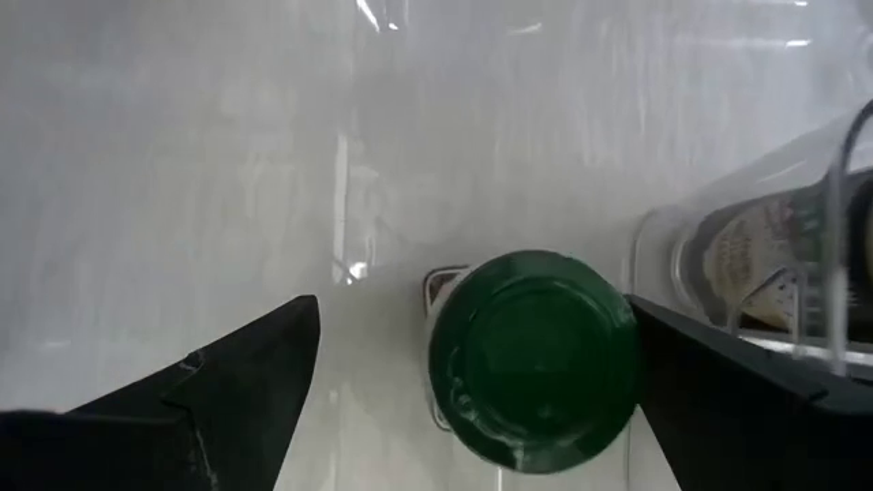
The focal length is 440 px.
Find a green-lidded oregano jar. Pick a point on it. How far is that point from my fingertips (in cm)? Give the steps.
Where the fingertips would meet: at (476, 320), depth ≈ 10.9 cm
Green-lidded oregano jar: at (535, 358), depth ≈ 8.3 cm
Ahead = object depth - fingertip depth = 8.3 - 10.9 = -2.6 cm
Right of the fingertips ≈ 0.8 cm
Down from the fingertips ≈ 0.3 cm
Total distance = √(ahead² + right² + down²) = √((-2.6)² + 0.8² + 0.3²) = 2.7 cm
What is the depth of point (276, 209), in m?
0.197
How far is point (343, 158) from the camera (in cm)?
20.1
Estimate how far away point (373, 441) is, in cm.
18.9
